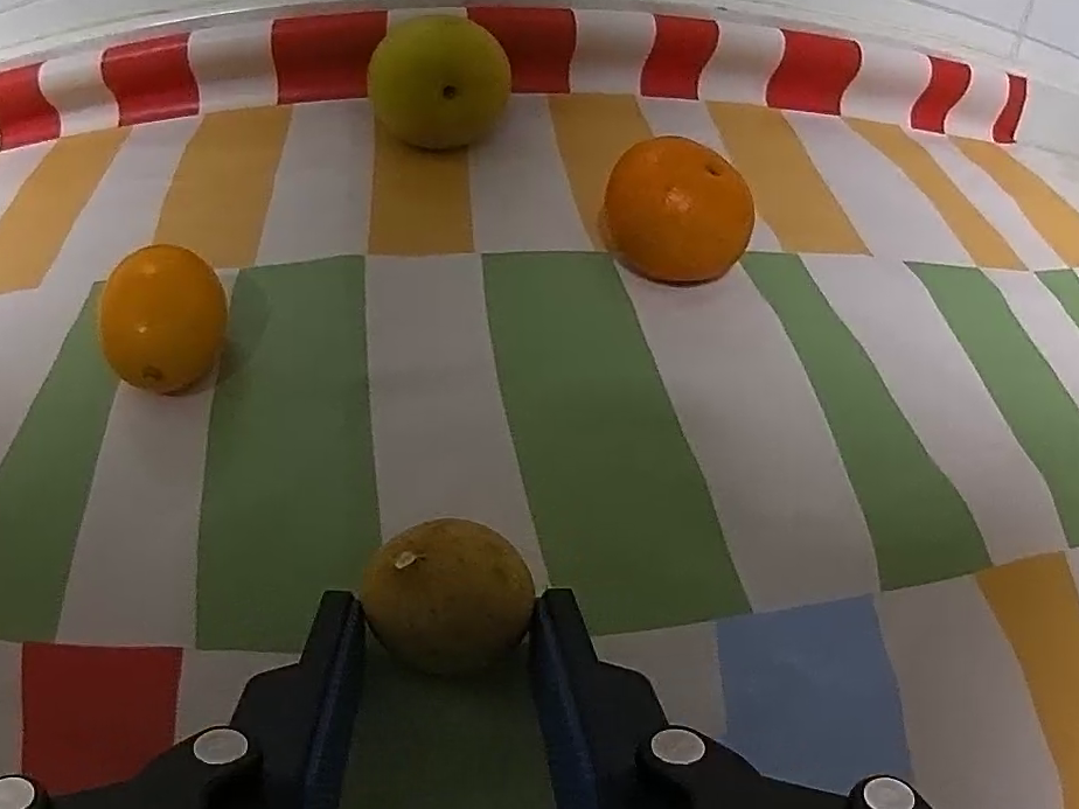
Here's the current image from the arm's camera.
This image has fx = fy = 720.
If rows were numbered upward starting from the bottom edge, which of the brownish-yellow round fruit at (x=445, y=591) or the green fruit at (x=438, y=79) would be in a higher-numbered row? the green fruit
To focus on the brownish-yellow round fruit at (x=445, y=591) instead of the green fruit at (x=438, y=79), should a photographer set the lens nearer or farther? nearer
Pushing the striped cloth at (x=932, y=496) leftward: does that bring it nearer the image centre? yes
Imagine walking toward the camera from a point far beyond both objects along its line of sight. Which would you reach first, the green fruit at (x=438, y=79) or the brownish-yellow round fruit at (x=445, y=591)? the green fruit
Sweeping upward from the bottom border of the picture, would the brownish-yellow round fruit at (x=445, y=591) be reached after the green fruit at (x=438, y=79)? no
